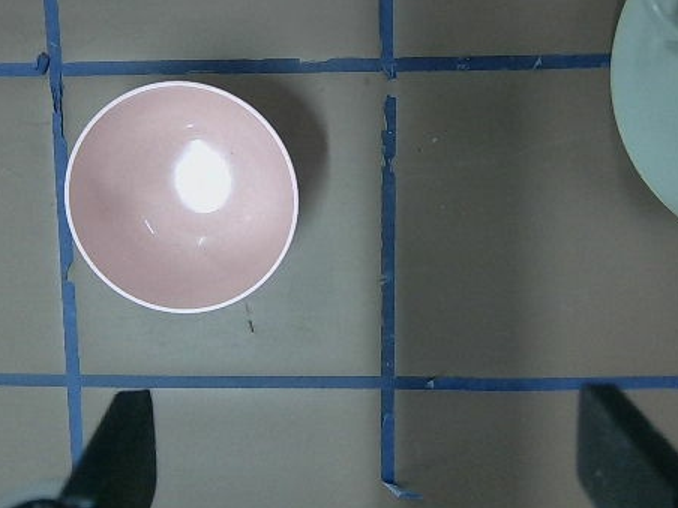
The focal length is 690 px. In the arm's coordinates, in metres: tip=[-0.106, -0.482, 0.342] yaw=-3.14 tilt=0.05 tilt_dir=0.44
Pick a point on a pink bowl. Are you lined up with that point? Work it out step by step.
Pink bowl: at (180, 177)
Going straight down, the gripper lands at: (346, 175)
Gap right in the image: about -0.119 m
Gap up in the image: about 0.000 m
Image right, in the arm's axes = (cos(yaw), sin(yaw)) = (cos(-3.14), sin(-3.14)) = (-1.000, -0.002)
Image up, in the arm's axes = (-sin(yaw), cos(yaw)) = (0.002, -1.000)
Move = gap right * image right + gap up * image up = -0.119 * (-1.000, -0.002) + 0.000 * (0.002, -1.000) = (0.119, 0.000) m
Target = tip + move = (-0.106, -0.482) + (0.119, 0.000) = (0.013, -0.482) m
Length of the move = sqrt(0.119^2 + 0.000^2) = 0.119 m
Lined up (within 0.02 m)? 0.119 >= 0.02, so no
